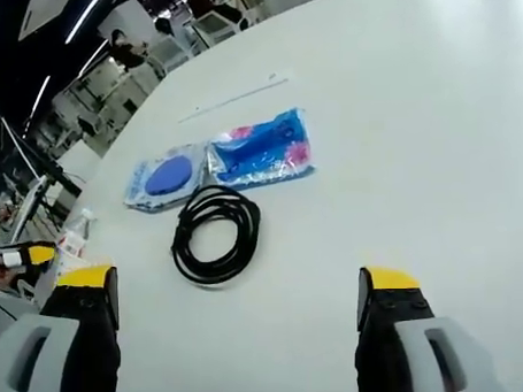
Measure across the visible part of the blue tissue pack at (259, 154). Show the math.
Physical span ≈ 13.3 cm
Opposite edges: (208, 170), (307, 140)
Span in pixels = √((307 - 208)² + (170 - 140)²) = 103 px
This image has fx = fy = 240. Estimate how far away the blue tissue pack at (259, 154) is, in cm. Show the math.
Distance = focal length · physical span / span in pixels = 240 · 13.3 / 103 = 31.0 cm
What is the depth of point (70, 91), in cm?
442.5
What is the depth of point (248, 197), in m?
0.282
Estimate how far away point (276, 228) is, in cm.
23.1
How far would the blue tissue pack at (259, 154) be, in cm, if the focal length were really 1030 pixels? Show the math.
Distance = focal length · physical span / span in pixels = 1030 · 13.3 / 103 = 133.0 cm
